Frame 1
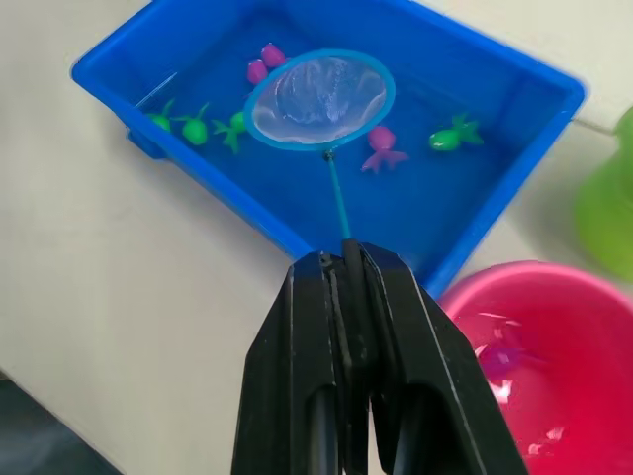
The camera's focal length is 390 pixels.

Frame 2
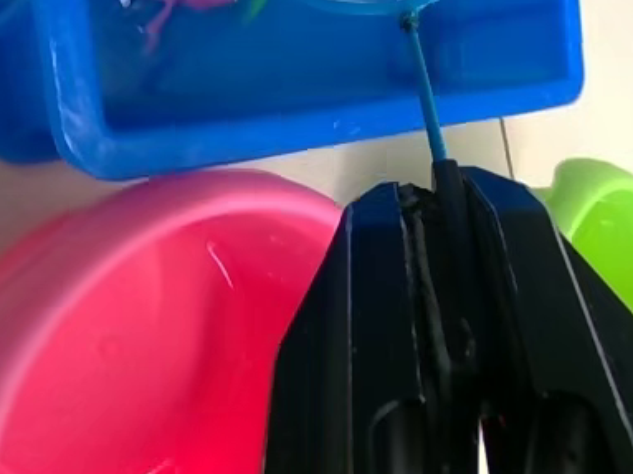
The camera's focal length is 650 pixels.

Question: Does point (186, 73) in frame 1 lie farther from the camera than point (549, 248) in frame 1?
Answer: Yes

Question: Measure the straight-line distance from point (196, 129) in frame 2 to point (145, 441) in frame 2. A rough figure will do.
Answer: About 11 centimeters

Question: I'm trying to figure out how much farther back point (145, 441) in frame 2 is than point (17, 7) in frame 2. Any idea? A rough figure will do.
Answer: About 5 centimeters

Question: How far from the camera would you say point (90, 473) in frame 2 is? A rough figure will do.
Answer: About 21 centimeters

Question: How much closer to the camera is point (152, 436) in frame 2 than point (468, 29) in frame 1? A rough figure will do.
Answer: 4 centimeters

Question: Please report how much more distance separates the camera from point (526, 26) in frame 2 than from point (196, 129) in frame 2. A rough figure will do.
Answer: About 9 centimeters

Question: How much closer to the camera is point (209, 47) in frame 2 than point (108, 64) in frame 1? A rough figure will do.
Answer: 8 centimeters

